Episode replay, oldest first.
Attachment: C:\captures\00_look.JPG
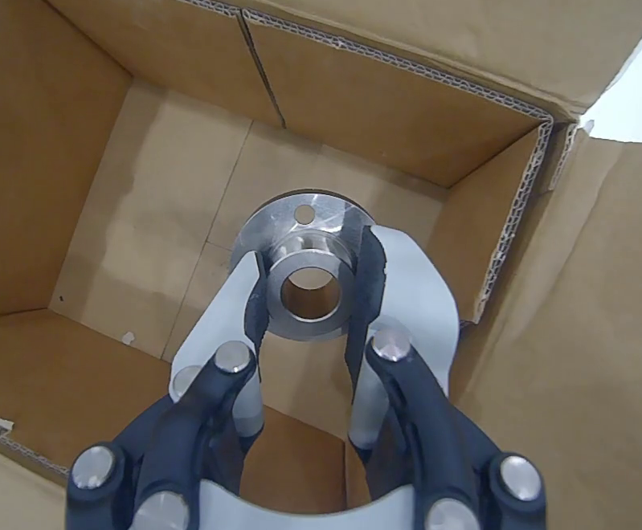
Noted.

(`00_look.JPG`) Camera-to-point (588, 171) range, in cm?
About 14.8 centimetres
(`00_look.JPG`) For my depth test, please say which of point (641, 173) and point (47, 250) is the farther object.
Point (47, 250)
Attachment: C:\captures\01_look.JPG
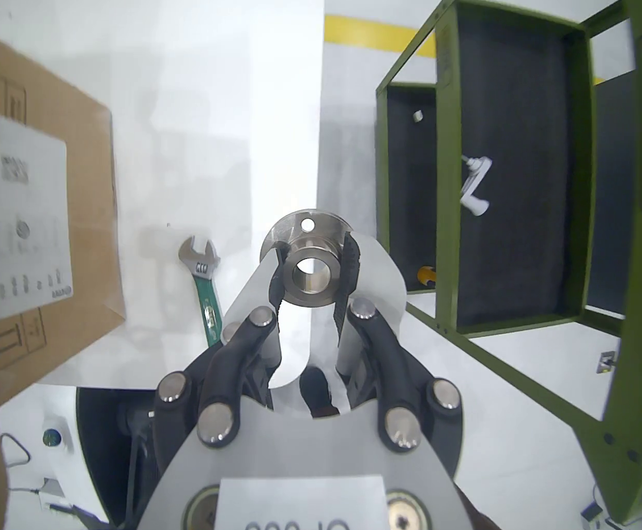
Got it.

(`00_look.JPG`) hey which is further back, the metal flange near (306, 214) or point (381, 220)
Point (381, 220)
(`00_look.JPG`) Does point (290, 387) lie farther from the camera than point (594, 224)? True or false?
True
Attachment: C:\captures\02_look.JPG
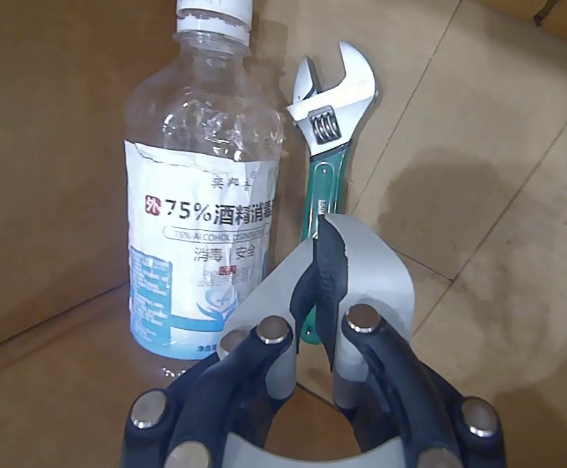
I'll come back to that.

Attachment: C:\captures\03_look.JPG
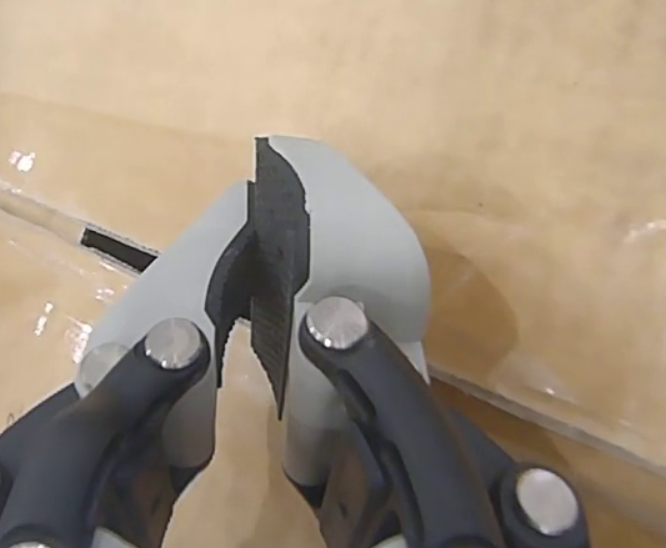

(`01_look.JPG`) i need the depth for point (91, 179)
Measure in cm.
About 21.9 centimetres
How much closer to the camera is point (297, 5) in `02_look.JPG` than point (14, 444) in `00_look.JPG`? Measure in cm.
2.9 centimetres
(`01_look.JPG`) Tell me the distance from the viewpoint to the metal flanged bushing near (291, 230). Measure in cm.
About 13.3 centimetres
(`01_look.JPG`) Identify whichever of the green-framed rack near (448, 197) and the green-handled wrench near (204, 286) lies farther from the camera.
The green-framed rack
